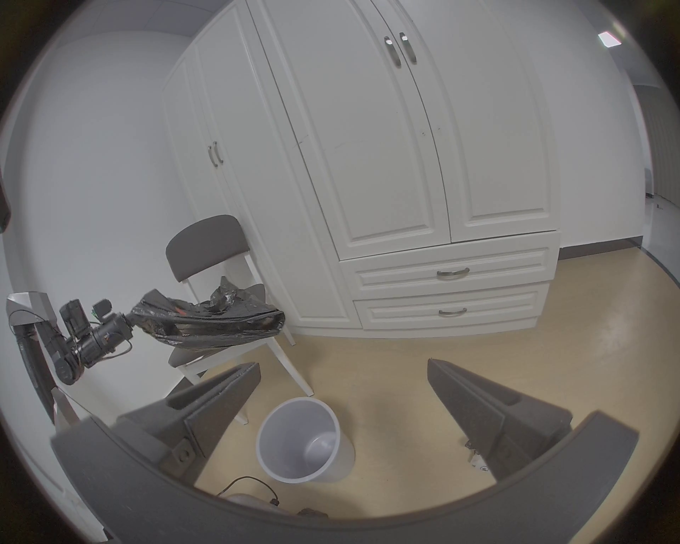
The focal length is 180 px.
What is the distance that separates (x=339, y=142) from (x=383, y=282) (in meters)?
0.500

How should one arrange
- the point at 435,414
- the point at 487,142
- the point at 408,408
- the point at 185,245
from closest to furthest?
the point at 487,142 < the point at 435,414 < the point at 408,408 < the point at 185,245

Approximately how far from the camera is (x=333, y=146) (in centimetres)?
49.5

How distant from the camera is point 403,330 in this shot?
2.570ft

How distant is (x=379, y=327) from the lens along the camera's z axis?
813mm

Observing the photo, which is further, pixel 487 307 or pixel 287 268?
pixel 287 268

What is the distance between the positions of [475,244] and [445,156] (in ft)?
0.901

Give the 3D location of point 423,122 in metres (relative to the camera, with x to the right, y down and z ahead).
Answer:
(0.226, -0.408, 0.384)

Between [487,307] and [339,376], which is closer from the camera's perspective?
[487,307]

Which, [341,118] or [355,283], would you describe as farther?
[355,283]

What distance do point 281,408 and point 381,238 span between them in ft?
1.993

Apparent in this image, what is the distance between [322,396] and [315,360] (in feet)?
0.695

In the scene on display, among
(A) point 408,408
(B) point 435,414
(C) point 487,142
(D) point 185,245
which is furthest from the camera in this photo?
(D) point 185,245

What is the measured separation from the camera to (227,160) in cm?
62.2

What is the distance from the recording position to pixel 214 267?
3.348 feet

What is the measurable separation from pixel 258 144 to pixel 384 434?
1.095 m

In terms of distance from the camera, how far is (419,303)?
67.3 centimetres

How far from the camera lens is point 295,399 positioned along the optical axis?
17.29 inches

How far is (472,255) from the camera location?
1.654 feet

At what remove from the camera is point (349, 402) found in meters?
0.614

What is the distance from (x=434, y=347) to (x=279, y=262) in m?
0.782

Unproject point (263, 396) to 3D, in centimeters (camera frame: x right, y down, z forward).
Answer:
(-36.2, 58.4, 72.7)

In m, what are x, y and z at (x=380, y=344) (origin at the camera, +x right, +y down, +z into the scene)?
(0.193, 0.340, 0.829)
